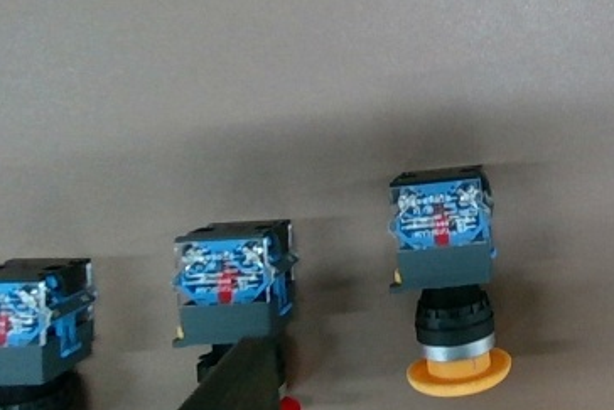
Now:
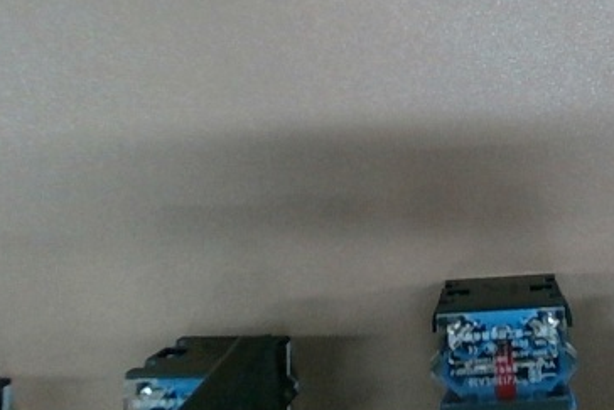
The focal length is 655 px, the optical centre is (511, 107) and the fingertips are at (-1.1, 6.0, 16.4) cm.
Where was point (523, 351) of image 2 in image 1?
[452, 211]
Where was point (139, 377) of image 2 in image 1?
[184, 241]
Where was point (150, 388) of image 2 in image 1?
[193, 249]
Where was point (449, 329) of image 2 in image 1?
[399, 197]
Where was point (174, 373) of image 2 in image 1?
[208, 239]
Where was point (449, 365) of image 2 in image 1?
[401, 223]
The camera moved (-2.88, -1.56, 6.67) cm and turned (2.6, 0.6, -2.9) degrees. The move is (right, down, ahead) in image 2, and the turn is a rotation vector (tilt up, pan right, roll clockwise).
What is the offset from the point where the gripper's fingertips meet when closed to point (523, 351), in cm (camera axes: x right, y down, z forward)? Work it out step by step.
Same point in image 1: (452, 211)
Lens distortion: small
Corrected for the turn = (452, 211) rotated by (-2.6, -0.6, 2.9) degrees = (439, 238)
Shift in y = 238 - 351 = -113 px
Pixels from centre = 238 - 107 = 131 px
Depth = (focal length * move down - pixels from centre * move ahead) / shift = (655 * (-1.56) - 131 * 6.67) / (-113) = (-1021.8 - 873.77) / (-113) = -1895.57 / (-113) = 16.8 cm
Right of the camera = (x - centre x) * depth / focal length = (523 - 511) * 16.8 / 655 = 0.3 cm
Down from the camera = (y - centre y) * depth / focal length = (351 - 107) * 16.8 / 655 = 6.3 cm
From the fingertips = (right, down, depth) - fingertips = (0.3, 6.3, 16.8) - (-1.1, 6.0, 16.4) = (1.4, 0.3, 0.4) cm
Between the fingers? yes
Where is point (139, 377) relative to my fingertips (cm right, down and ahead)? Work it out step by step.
Same point in image 1: (184, 241)
Lens distortion: small
Corrected for the turn = (184, 241) rotated by (-2.6, -0.6, 2.9) degrees = (165, 256)
Shift in y = 256 - 377 = -121 px
Pixels from centre = 256 - 107 = 149 px
Depth = (focal length * move down - pixels from centre * move ahead) / shift = (655 * (-1.56) - 149 * 6.67) / (-121) = (-1021.8 - 993.83) / (-121) = -2015.63 / (-121) = 16.7 cm
Right of the camera ~ -9.7 cm
Down from the camera ~ 6.9 cm
From the fingertips = (right, down, depth) - fingertips = (-9.7, 6.9, 16.7) - (-1.1, 6.0, 16.4) = (-8.6, 0.9, 0.3) cm
Between the fingers? no
